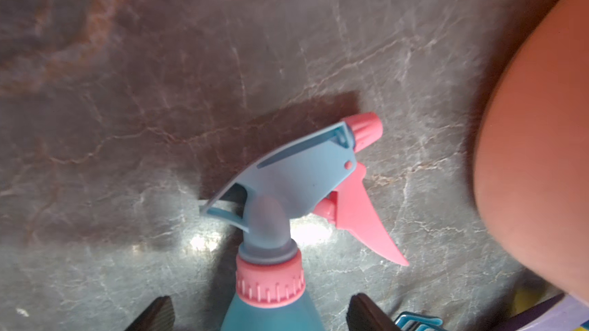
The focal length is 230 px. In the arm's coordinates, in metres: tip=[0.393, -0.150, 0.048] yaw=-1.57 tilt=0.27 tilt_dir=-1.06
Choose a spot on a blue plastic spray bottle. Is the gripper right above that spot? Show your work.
Blue plastic spray bottle: pixel (273, 310)
Where the gripper would land: (261, 306)
Error right in the picture ≈ 0.005 m
Error up in the picture ≈ -0.001 m
Picture right, in the arm's axes = (cos(yaw), sin(yaw)) = (cos(-1.57), sin(-1.57)) = (0.001, -1.000)
Picture up, in the arm's axes = (-sin(yaw), cos(yaw)) = (1.000, 0.001)
Move = error right × picture right + error up × picture up = 0.005 × (0.001, -1.000) + (-0.001) × (1.000, 0.001) = (-0.001, -0.005) m
Goal = tip + move = (0.393, -0.150) + (-0.001, -0.005) = (0.392, -0.155) m
Distance to move = √((-0.001)² + (-0.005)²) = 0.005 m
Lined up (within 0.02 m)? 0.005 < 0.02, so yes
